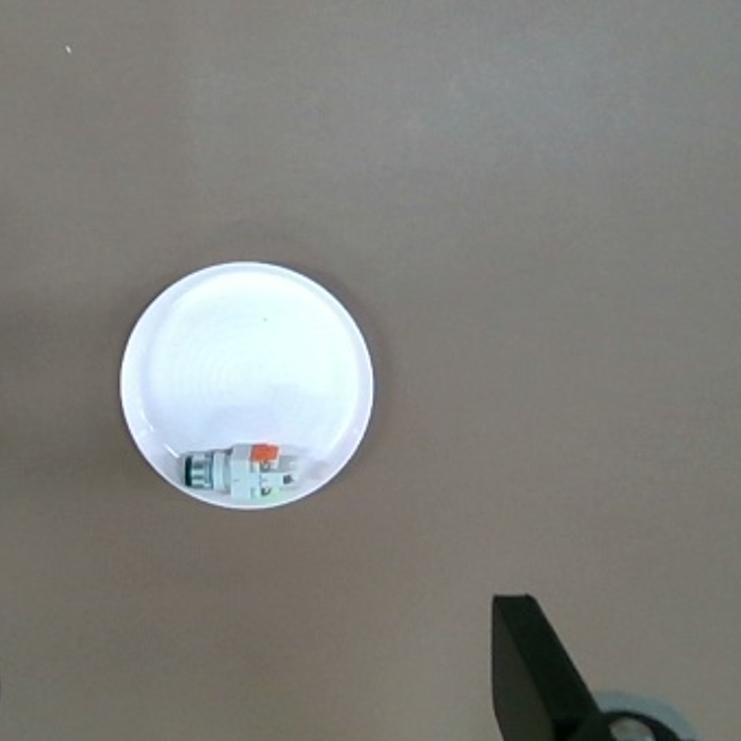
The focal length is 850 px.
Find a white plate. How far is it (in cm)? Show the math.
Pixel: (251, 345)
Edges: (120, 385), (373, 385)
Size in the image = 373 - 120 = 253 px
Real size ~ 18.5 cm
Distance = focal length * real size / size in the image = 850 * 18.5 / 253 = 62.2 cm
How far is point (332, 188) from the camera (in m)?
0.61
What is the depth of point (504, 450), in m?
0.63
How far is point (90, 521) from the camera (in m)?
0.65
